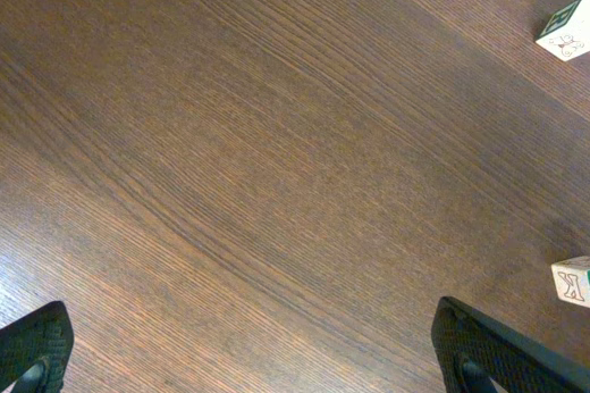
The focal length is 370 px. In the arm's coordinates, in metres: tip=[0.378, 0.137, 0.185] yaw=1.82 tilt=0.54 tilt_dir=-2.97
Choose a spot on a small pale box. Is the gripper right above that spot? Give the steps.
Small pale box: at (575, 33)
Going straight down, the gripper lands at: (242, 251)
Error right in the image: about 0.257 m
Error up in the image: about 0.171 m
Image right, in the arm's axes = (cos(yaw), sin(yaw)) = (cos(1.82), sin(1.82)) = (-0.247, 0.969)
Image up, in the arm's axes = (-sin(yaw), cos(yaw)) = (-0.969, -0.247)
Move = error right * image right + error up * image up = 0.257 * (-0.247, 0.969) + 0.171 * (-0.969, -0.247) = (-0.229, 0.207) m
New position = tip + move = (0.378, 0.137) + (-0.229, 0.207) = (0.149, 0.344) m
Length of the move = sqrt((-0.229)^2 + 0.207^2) = 0.309 m
Lined up (within 0.02 m)? 0.309 >= 0.02, so no
